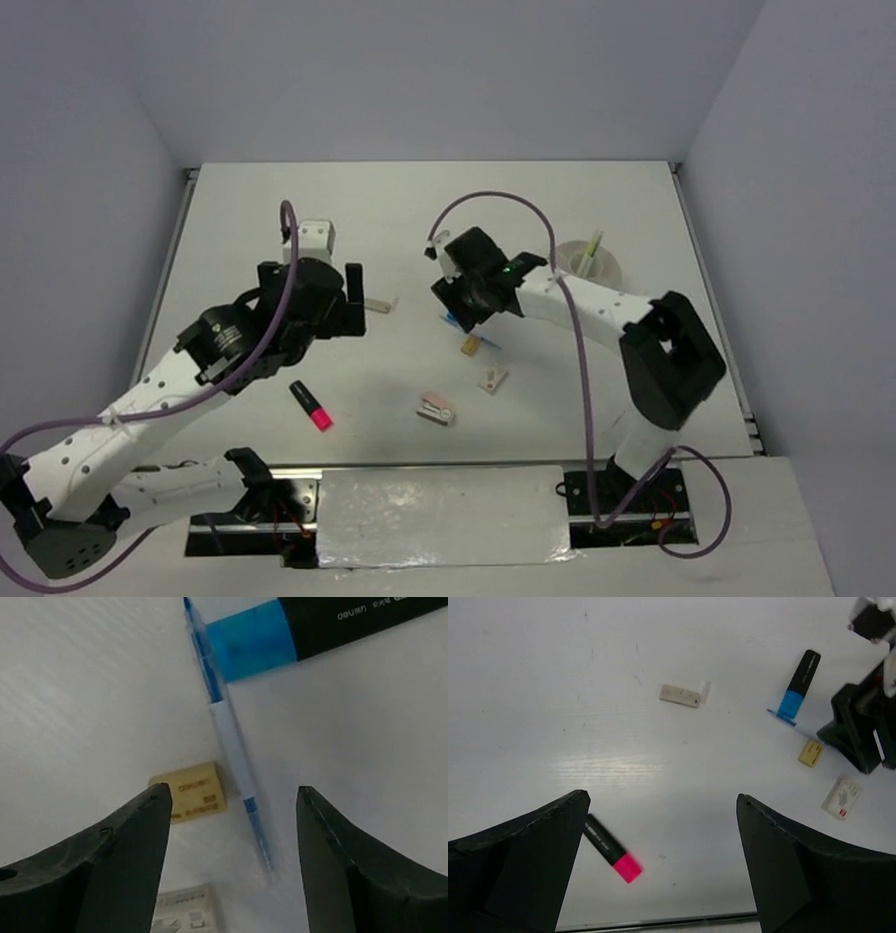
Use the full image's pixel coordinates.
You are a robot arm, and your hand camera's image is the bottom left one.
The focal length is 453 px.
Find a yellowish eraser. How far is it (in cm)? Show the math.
Position in the image: (190, 793)
Endpoints: (181, 770), (194, 818)
Apparent span = √((194 - 181)² + (818 - 770)²) = 50 px
True span ≈ 2.3 cm
Depth = focal length × true span / apparent span = 453 × 2.3 / 50 = 20.8 cm
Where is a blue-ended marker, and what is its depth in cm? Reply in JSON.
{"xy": [341, 616], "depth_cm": 17.9}
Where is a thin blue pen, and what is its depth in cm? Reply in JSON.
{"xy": [226, 728], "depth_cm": 20.6}
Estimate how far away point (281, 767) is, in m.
0.214
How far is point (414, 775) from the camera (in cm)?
21.9
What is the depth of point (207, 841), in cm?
22.5
